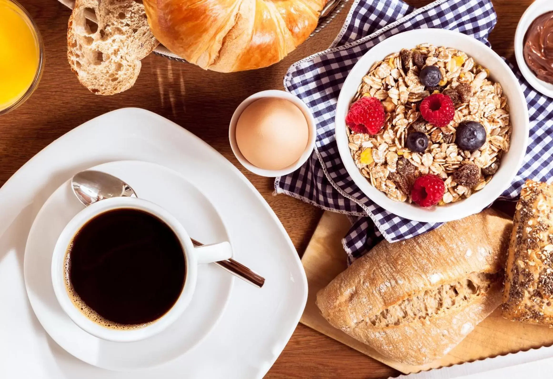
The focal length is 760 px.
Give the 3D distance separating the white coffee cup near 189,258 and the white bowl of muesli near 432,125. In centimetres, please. 19.1
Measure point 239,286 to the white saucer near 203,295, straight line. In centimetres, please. 3.7
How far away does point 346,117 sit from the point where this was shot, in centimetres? 53.2
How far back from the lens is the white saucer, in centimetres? 52.2
